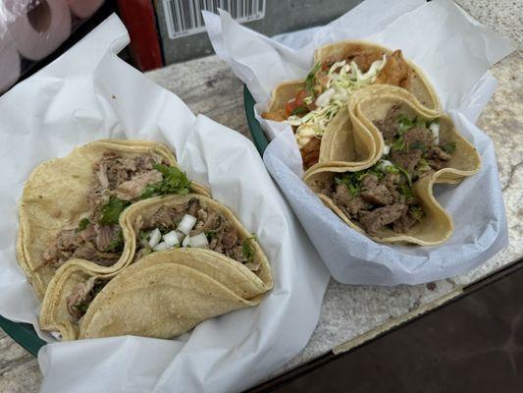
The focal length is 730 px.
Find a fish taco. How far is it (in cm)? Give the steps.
Pixel: (335, 98)
Endpoints: (293, 126), (407, 61)
Size in the image = √((407 - 293)² + (126 - 61)²) = 131 px
Actual size ≈ 9.3 cm
Depth = focal length × actual size / size in the image = 730 × 9.3 / 131 = 51.8 cm
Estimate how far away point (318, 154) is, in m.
0.51
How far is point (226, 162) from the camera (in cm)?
47.1
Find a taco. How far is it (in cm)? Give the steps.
Pixel: (164, 275)
Endpoints: (40, 318), (256, 240)
Size in the image = √((256 - 40)² + (318 - 240)²) = 230 px
Actual size ≈ 13.7 cm
Depth = focal length × actual size / size in the image = 730 × 13.7 / 230 = 43.5 cm
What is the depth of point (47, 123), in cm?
48.6
